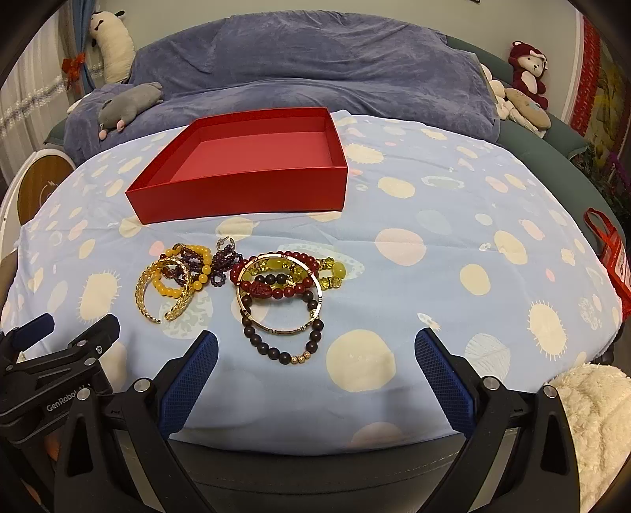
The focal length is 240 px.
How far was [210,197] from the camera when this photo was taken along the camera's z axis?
0.719 ft

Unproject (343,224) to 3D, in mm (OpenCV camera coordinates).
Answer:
(26, -39, 231)

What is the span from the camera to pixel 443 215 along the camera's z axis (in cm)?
24.8

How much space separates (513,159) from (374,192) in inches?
19.26

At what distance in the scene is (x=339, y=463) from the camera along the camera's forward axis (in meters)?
0.111

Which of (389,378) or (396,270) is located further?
(396,270)

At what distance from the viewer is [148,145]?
0.417m

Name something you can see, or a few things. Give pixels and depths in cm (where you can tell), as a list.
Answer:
- thin gold bangle [276,327]
- purple blanket [335,68]: 95.7 cm
- empty red box [252,174]: 20.4 cm
- dark bead bracelet [283,354]
- gold cuff [148,290]: 18.1 cm

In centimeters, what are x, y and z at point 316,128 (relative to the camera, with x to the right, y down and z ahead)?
(0.0, -24.1, 38.5)

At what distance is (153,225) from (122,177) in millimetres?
225

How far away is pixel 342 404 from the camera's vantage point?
0.131 metres

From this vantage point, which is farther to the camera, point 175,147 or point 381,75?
point 381,75

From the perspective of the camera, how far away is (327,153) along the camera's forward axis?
332 millimetres

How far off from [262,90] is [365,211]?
0.939 m

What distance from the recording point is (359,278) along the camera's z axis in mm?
193

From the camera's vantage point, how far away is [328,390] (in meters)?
0.138

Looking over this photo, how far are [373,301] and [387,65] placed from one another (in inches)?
53.68

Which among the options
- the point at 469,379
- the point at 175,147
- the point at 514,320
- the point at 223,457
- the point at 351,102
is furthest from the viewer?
the point at 351,102
